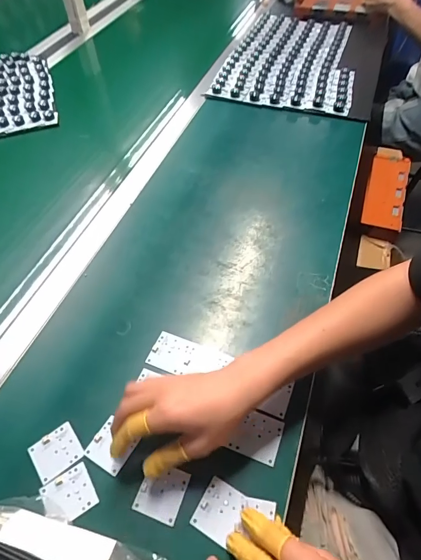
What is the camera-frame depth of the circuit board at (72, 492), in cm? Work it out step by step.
Edge pixels: (45, 512), (91, 481)
Actual span across the view ≈ 5.6 cm
Span in pixels = √((91 − 45)² + (512 − 481)²) = 55 px
Focal length ≈ 360 px
Depth = focal length × actual span / span in pixels = 360 × 5.6 / 55 = 36.7 cm
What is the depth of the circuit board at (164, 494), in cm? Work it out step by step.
Edge pixels: (177, 468), (156, 520)
Actual span across the view ≈ 5.6 cm
Span in pixels = √((177 − 156)² + (520 − 468)²) = 56 px
Depth = focal length × actual span / span in pixels = 360 × 5.6 / 56 = 36.0 cm
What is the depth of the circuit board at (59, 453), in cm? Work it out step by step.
Edge pixels: (34, 467), (78, 438)
Actual span across the view ≈ 5.7 cm
Span in pixels = √((78 − 34)² + (467 − 438)²) = 53 px
Depth = focal length × actual span / span in pixels = 360 × 5.7 / 53 = 38.7 cm
